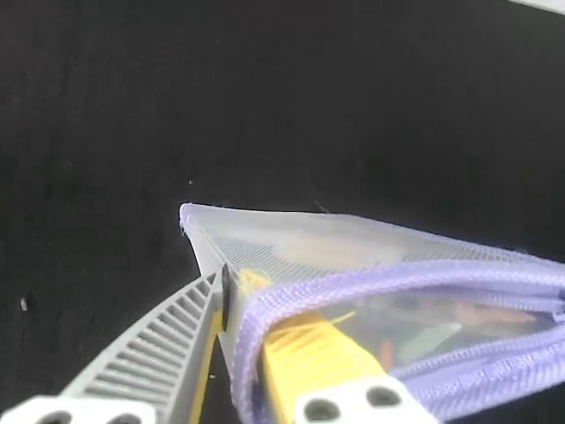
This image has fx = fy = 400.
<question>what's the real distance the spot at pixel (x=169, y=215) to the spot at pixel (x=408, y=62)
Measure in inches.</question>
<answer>10.5</answer>
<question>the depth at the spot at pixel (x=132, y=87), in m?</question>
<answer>0.349</answer>
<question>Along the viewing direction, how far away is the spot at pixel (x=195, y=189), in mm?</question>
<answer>333</answer>
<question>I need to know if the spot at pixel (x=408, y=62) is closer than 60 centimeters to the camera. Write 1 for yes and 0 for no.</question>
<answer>1</answer>
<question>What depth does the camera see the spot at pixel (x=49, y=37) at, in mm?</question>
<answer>349</answer>
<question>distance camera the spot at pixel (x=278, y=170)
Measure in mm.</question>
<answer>346</answer>
